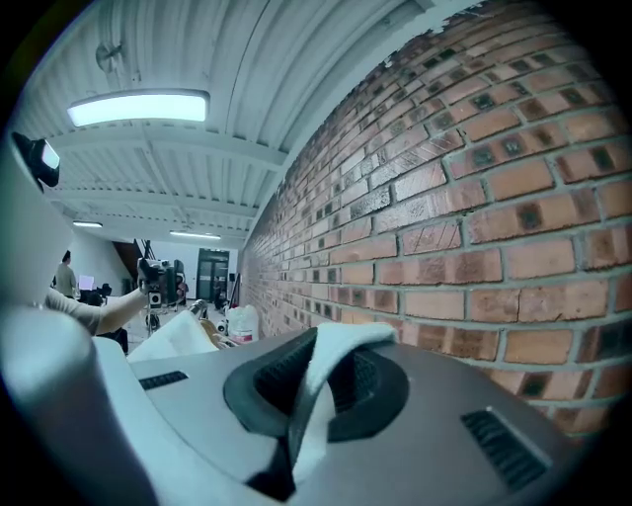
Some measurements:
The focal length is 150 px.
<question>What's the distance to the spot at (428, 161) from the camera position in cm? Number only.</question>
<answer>23.4</answer>
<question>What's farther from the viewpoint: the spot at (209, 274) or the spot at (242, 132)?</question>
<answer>spot at (209, 274)</answer>
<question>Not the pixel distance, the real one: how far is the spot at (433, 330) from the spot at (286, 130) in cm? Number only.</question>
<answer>162.6</answer>
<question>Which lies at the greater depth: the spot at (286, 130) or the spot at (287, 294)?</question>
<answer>spot at (286, 130)</answer>
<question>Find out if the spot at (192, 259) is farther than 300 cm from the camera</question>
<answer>Yes.</answer>
